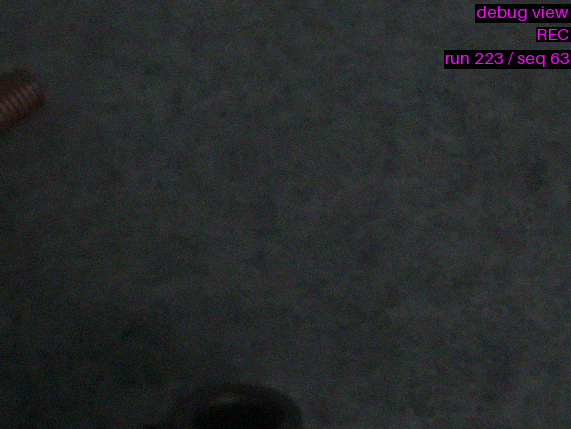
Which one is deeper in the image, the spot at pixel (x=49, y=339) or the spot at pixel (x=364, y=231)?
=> The spot at pixel (x=364, y=231)
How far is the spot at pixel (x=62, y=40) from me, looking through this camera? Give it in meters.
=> 0.192m
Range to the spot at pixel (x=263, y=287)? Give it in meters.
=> 0.170m
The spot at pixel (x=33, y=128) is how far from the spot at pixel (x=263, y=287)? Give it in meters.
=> 0.061m
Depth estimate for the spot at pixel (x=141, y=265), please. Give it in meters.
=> 0.167m
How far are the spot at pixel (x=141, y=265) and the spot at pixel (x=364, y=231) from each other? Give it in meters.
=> 0.050m
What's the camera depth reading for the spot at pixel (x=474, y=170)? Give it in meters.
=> 0.196m
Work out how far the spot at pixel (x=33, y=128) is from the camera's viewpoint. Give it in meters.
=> 0.179m
